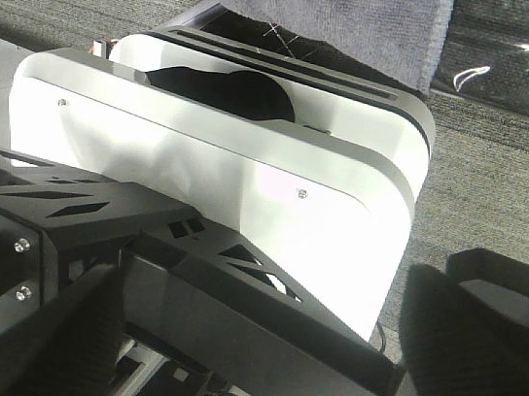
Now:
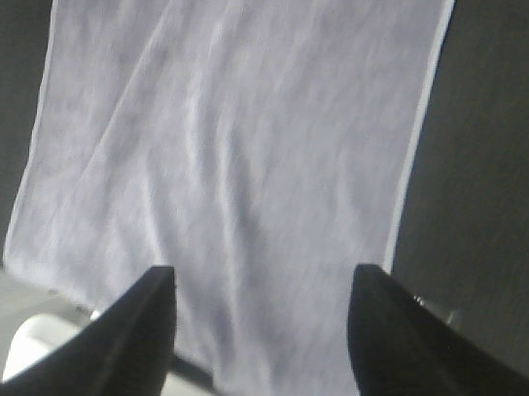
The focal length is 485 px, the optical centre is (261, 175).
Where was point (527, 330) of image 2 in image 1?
out of view
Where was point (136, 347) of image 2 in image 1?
on the gripper
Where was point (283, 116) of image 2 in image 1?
out of view
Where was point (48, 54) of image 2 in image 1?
out of view
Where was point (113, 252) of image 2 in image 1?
out of view
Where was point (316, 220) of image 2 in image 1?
out of view
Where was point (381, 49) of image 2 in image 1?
out of view
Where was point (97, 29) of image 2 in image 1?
out of view
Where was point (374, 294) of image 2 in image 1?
on the gripper
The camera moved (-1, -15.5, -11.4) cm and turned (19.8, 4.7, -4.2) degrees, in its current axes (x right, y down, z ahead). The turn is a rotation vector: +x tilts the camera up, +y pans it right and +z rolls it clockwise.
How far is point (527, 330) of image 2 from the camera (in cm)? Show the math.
In image 1: out of view, so can't triangulate
Depth by eye ≈ 29.9 cm
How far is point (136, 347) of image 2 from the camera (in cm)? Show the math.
In image 1: it moves with the camera, so can't triangulate
Depth by eye ≈ 8.6 cm
